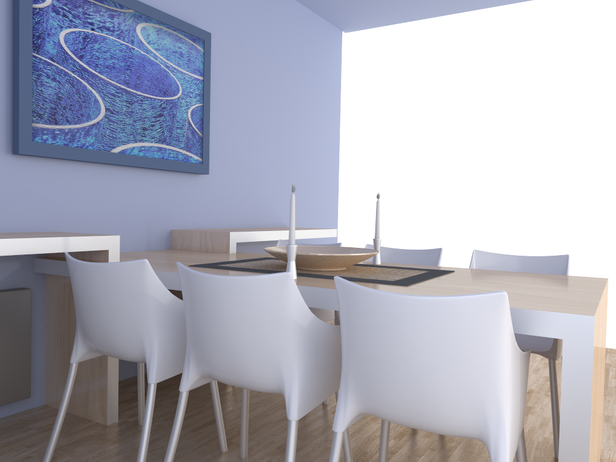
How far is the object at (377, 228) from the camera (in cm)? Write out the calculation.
Edges: (376, 195), (376, 264)
Actual span ~ 33.3 cm
Span in pixels = 264 - 195 = 69 px
Focal length ~ 530 px
Distance from the camera = focal length * actual span / span in pixels = 530 * 33.3 / 69 = 255.8 cm
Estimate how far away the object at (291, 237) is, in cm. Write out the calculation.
Edges: (293, 184), (293, 277)
Actual span ~ 33.6 cm
Span in pixels = 277 - 184 = 93 px
Distance from the camera = focal length * actual span / span in pixels = 530 * 33.6 / 93 = 191.5 cm
